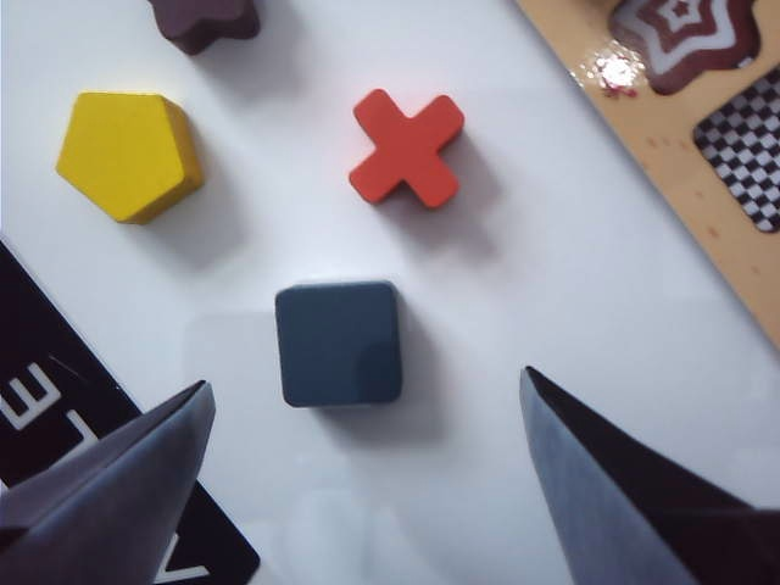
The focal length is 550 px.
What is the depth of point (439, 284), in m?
0.160
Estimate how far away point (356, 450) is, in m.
0.166
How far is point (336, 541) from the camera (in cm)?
16.9
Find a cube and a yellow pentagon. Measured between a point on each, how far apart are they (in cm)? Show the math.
Cube: at (340, 343), depth ≈ 14.9 cm
Yellow pentagon: at (127, 157), depth ≈ 14.9 cm
Difference in the image plane ≈ 7.5 cm
Depth difference = 14.9 - 14.9 = 0.0 cm
Distance = √(difference in the image plane² + depth difference²) = √(7.5² + 0.0²) = 7.5 cm
